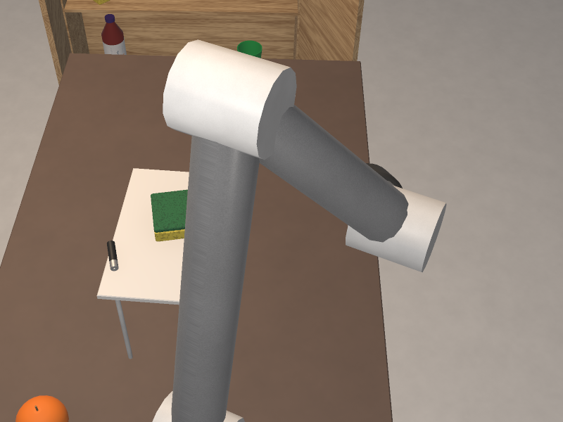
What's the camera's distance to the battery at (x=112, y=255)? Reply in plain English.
I'd say 39.3 inches.
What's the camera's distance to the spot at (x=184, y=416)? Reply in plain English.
I'd say 31.7 inches.
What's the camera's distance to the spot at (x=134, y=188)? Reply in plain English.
I'd say 43.1 inches.
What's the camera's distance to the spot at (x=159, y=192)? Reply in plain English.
I'd say 42.9 inches.
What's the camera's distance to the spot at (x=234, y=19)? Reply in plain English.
I'd say 96.6 inches.
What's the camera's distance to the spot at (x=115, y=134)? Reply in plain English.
I'd say 56.3 inches.
